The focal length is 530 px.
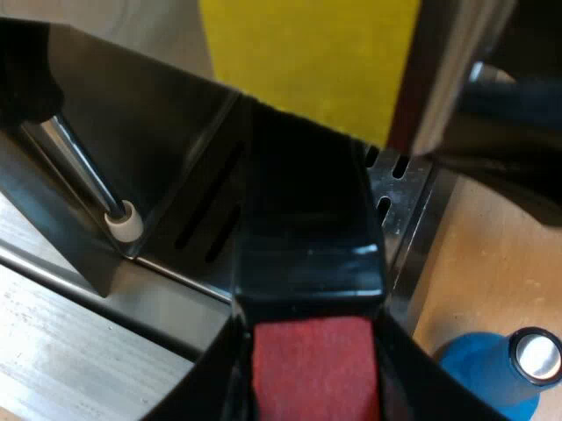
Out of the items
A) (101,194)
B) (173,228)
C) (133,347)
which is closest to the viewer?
(101,194)

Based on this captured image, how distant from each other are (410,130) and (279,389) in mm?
44

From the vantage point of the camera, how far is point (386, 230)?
0.256 m

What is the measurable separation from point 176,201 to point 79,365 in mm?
86

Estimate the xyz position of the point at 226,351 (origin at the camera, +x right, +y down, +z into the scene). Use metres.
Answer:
(-0.011, 0.022, 0.093)

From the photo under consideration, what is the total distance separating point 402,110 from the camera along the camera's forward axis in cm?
6.3

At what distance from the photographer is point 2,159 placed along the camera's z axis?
0.507 ft

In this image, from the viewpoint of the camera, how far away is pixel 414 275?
0.815ft

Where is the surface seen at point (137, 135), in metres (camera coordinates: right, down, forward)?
(-0.061, -0.036, 0.216)

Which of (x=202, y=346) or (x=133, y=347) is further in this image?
(x=133, y=347)

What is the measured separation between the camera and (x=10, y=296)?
0.243 meters

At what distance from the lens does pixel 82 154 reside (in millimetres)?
173

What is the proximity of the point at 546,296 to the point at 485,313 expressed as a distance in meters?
0.037

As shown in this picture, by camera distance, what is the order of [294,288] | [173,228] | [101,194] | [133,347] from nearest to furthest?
1. [294,288]
2. [101,194]
3. [133,347]
4. [173,228]

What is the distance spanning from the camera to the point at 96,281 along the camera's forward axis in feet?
0.756

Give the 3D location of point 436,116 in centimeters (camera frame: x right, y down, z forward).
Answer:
(1.7, -1.2, 6.2)

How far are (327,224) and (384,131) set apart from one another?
0.027m

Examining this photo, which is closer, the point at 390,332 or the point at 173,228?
the point at 390,332

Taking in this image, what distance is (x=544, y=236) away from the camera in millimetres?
316

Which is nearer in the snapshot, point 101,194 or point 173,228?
point 101,194

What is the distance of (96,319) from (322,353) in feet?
0.591

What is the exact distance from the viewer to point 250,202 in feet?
0.306
